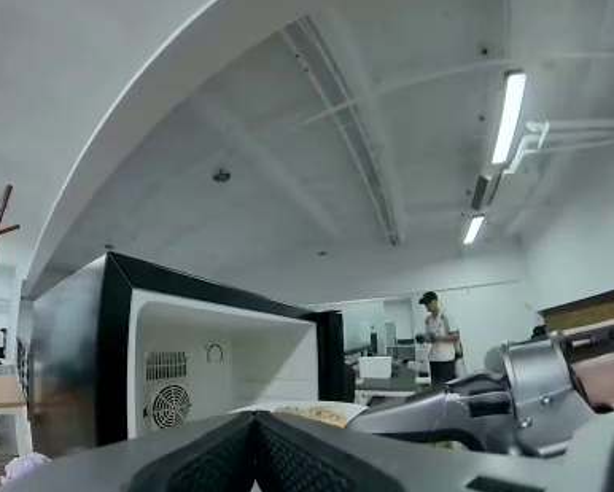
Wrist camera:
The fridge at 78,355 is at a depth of 0.104 meters.
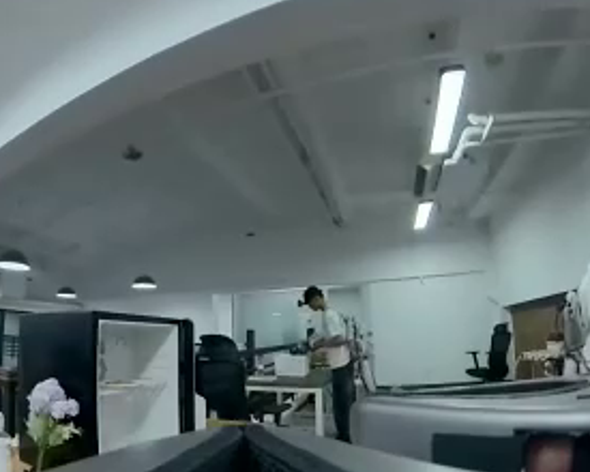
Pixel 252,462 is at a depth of 0.088 meters.
